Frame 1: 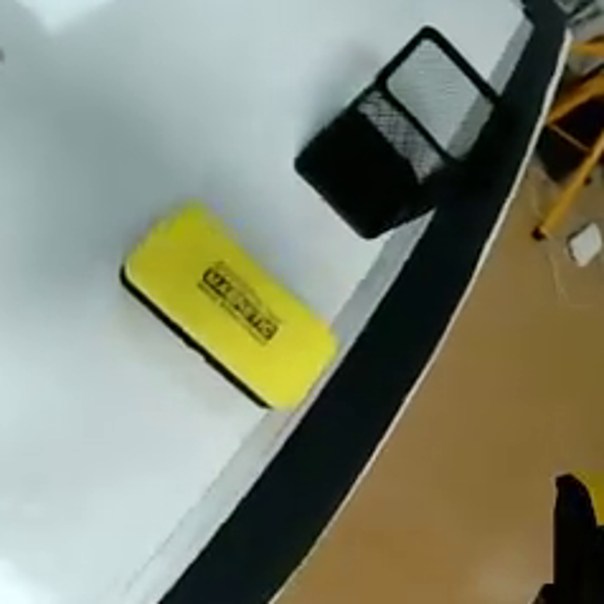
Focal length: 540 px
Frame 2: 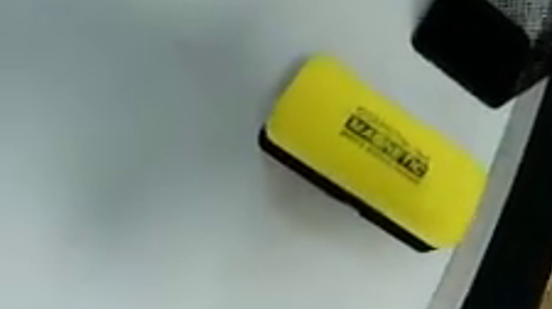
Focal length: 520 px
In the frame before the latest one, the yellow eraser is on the left.
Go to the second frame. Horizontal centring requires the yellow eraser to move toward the left.
